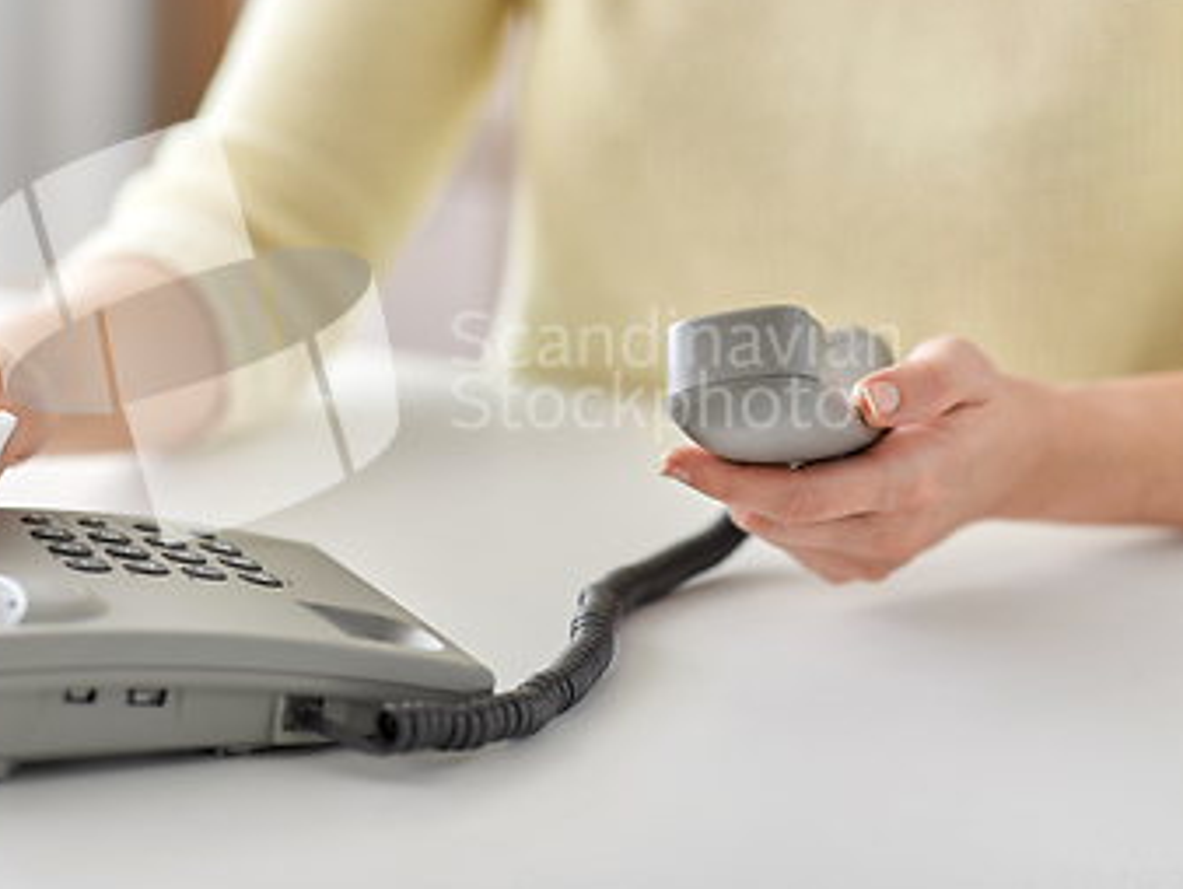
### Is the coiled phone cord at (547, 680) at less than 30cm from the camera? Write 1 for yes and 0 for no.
0

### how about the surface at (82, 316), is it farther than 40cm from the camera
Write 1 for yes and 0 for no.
1

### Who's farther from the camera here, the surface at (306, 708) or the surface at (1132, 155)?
The surface at (1132, 155).

